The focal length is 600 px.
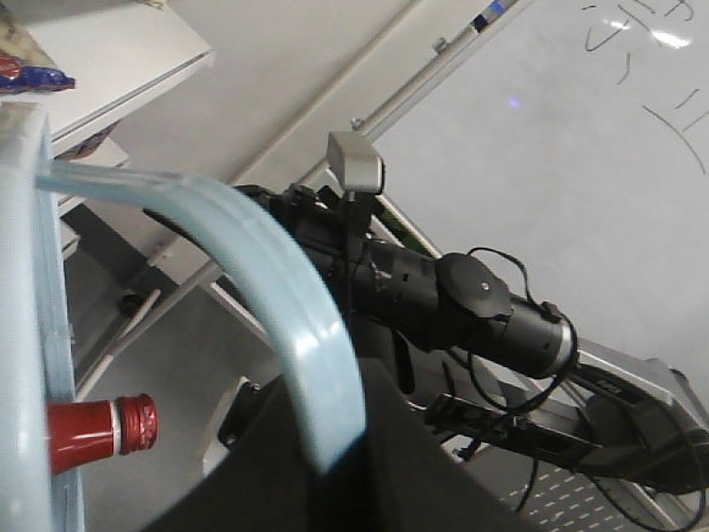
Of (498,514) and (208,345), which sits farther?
(208,345)

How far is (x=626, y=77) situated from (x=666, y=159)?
0.501ft

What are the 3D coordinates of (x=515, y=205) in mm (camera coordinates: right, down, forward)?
(285, -107, 1075)

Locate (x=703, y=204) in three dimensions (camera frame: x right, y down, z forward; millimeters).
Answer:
(577, -103, 1020)

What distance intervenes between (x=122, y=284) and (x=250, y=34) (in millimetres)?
733

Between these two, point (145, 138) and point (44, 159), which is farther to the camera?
point (145, 138)

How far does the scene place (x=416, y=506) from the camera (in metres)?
0.072

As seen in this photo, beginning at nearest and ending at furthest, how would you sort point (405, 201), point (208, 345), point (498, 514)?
1. point (498, 514)
2. point (405, 201)
3. point (208, 345)

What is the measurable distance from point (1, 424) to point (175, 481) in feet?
4.597

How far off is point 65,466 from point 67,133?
537 millimetres

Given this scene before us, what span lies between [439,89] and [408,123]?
0.078 metres

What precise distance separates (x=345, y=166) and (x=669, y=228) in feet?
2.868

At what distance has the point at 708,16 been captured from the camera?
904 mm

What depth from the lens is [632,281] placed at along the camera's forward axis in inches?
43.21

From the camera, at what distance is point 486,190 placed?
3.518 ft

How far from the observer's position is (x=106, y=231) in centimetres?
148.5

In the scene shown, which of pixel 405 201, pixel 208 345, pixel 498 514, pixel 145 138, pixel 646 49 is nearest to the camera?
pixel 498 514

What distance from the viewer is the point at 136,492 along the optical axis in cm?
127.4

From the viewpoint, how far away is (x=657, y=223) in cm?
104.7

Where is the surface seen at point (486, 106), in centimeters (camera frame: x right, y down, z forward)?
(22.1, -26.8, 101.2)

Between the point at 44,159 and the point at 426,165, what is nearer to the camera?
the point at 44,159

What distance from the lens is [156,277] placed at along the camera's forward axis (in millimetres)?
1547

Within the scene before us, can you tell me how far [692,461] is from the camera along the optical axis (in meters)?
0.503
